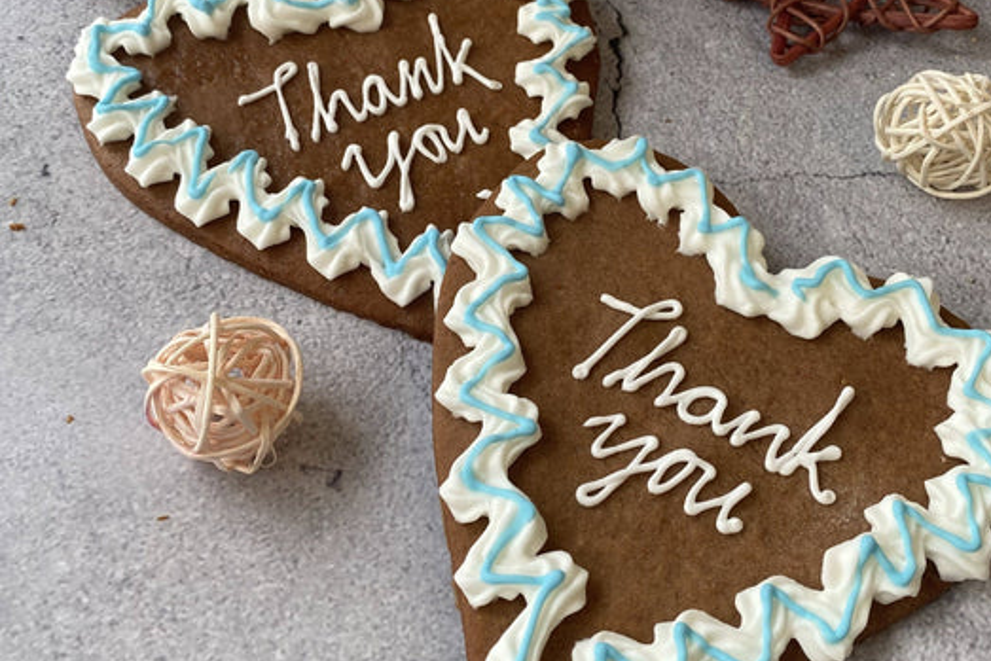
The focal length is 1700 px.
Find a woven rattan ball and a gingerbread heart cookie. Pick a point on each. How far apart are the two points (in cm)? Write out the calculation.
Woven rattan ball: at (226, 391), depth ~ 34.5 cm
Gingerbread heart cookie: at (692, 446), depth ~ 36.2 cm
Gap across the image ~ 9.7 cm
Depth gap = 36.2 - 34.5 = 1.7 cm
Straight-line distance = sqrt(gap across the image**2 + depth gap**2) = sqrt(9.7**2 + 1.7**2) = 9.8 cm
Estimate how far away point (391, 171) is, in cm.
39.6
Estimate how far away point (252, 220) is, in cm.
38.7
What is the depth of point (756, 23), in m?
0.446
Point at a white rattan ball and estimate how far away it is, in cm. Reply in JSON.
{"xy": [948, 133], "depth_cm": 39.3}
